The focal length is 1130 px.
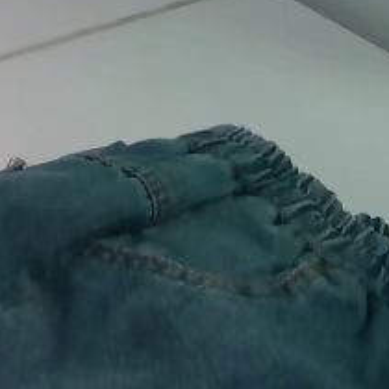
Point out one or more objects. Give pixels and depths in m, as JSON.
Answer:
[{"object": "waist", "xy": [339, 228], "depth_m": 0.468}]

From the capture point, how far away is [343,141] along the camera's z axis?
64.2cm

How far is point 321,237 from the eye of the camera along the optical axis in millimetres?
460

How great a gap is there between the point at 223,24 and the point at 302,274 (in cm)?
32.5

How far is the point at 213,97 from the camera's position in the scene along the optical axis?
0.636m

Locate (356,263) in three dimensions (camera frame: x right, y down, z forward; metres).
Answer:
(0.065, 0.028, 0.452)

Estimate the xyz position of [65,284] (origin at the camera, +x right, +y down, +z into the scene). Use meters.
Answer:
(-0.043, 0.030, 0.392)

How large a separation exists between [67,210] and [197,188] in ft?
0.212

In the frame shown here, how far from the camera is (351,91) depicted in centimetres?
70.8

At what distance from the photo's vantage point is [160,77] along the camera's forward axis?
0.636 metres

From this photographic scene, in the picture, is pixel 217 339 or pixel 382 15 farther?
pixel 382 15

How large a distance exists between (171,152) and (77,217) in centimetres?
7.8

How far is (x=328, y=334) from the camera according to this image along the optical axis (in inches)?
16.41

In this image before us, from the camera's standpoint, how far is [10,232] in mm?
388

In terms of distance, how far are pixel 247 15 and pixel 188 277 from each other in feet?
1.236

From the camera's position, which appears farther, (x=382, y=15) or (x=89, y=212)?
(x=382, y=15)

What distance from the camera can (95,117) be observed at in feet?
1.872

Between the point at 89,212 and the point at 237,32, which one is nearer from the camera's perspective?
the point at 89,212
